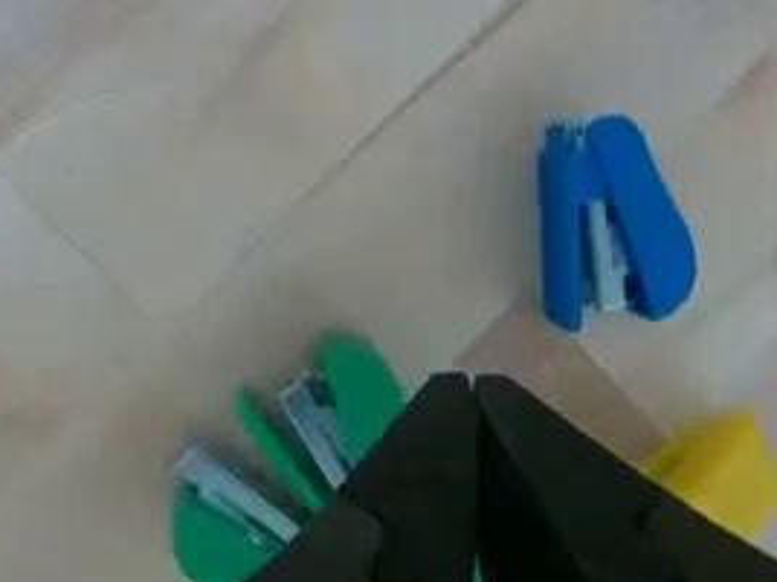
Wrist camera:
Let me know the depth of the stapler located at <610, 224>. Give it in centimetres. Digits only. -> 17.3
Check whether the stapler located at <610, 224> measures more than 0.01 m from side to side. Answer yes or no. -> yes
